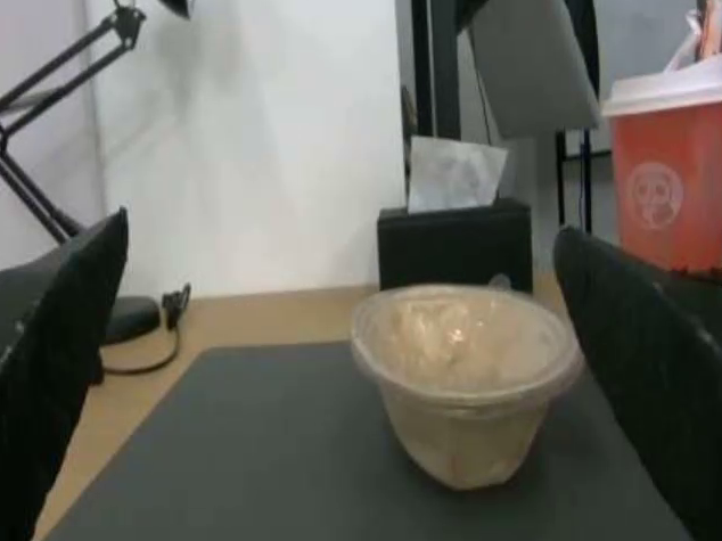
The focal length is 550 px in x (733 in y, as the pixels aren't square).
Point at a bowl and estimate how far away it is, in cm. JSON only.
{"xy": [469, 365], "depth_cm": 44.6}
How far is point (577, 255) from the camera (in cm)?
11.5
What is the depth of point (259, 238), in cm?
94.3
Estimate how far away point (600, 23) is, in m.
2.74
